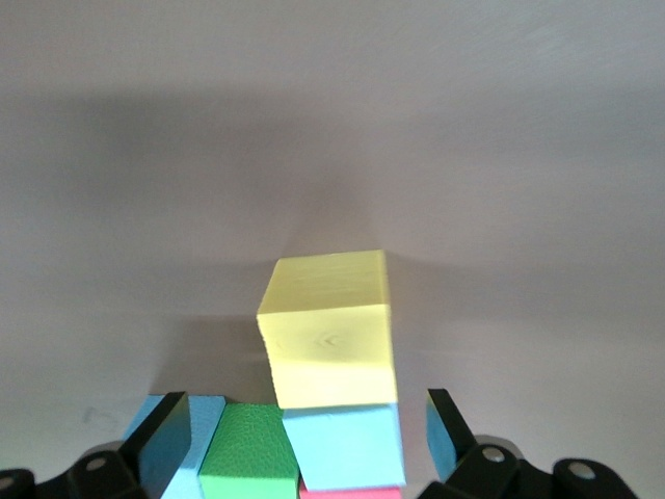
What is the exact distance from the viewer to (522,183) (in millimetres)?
215

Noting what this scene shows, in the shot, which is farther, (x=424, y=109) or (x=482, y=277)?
(x=482, y=277)

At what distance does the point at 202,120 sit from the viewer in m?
0.21

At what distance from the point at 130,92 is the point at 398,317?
7.81 inches

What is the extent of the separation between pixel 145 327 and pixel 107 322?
1.05 inches

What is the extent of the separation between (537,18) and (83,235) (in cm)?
27.3

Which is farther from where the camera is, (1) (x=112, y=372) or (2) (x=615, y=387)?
(1) (x=112, y=372)

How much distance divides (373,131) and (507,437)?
24.0 cm

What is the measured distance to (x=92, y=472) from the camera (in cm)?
9.9

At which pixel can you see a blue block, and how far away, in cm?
(344, 446), 22.0 cm

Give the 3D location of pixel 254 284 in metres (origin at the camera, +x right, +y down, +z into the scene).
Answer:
(-0.050, 0.021, 0.251)

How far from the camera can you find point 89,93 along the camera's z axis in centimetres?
20.9

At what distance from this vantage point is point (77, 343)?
281mm

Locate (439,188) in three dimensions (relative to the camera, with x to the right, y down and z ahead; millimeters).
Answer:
(57, -34, 219)

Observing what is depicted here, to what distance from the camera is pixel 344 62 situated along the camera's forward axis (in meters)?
0.20

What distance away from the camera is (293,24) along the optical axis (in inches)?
7.49

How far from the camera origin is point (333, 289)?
0.656ft

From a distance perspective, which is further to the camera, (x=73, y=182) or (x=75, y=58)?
(x=73, y=182)

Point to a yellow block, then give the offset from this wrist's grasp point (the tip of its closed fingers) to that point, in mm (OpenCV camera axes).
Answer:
(330, 329), offset (9, -23, 24)
